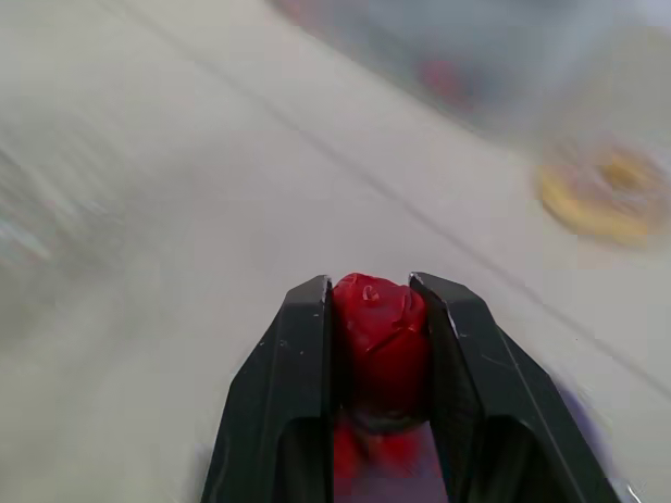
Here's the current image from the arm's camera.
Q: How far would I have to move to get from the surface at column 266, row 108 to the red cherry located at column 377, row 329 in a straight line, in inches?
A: 13.3 inches
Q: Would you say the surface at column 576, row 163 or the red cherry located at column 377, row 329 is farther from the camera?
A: the surface at column 576, row 163
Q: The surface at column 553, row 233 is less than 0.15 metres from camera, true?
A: nope
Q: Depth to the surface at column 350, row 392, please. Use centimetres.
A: 7.8 centimetres
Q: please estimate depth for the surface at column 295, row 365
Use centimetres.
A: 6.2 centimetres
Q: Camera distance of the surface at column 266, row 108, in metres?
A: 0.375 metres
